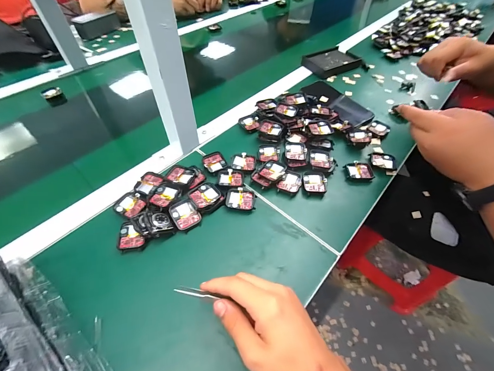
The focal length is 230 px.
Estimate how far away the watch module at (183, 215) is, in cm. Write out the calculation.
Edges: (176, 202), (192, 228)
Physical size ≈ 4.4 cm
Size in the image = √((192 − 176)² + (228 − 202)²) = 31 px
Distance from the camera = focal length × physical size / size in the image = 230 × 4.4 / 31 = 32.6 cm
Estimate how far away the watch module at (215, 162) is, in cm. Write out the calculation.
Edges: (204, 167), (224, 158)
Physical size ≈ 3.9 cm
Size in the image = √((224 − 204)² + (167 − 158)²) = 22 px
Distance from the camera = focal length × physical size / size in the image = 230 × 3.9 / 22 = 40.8 cm
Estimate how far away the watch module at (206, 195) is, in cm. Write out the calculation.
Edges: (195, 204), (217, 188)
Physical size ≈ 4.2 cm
Size in the image = √((217 − 195)² + (204 − 188)²) = 27 px
Distance from the camera = focal length × physical size / size in the image = 230 × 4.2 / 27 = 35.8 cm
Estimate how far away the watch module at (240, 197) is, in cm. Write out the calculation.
Edges: (225, 199), (255, 199)
Physical size ≈ 4.6 cm
Size in the image = 255 − 225 = 30 px
Distance from the camera = focal length × physical size / size in the image = 230 × 4.6 / 30 = 35.3 cm
